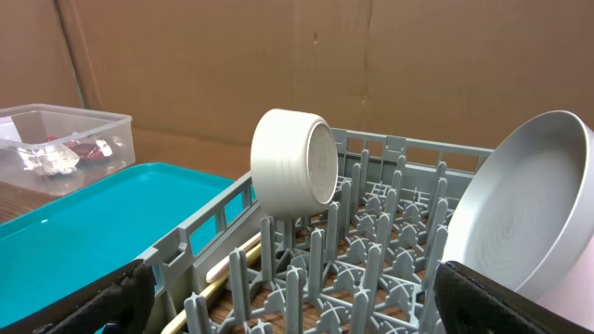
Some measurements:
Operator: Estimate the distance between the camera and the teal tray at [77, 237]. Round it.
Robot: 16 in
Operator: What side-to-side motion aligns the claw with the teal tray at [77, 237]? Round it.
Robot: left by 12 in
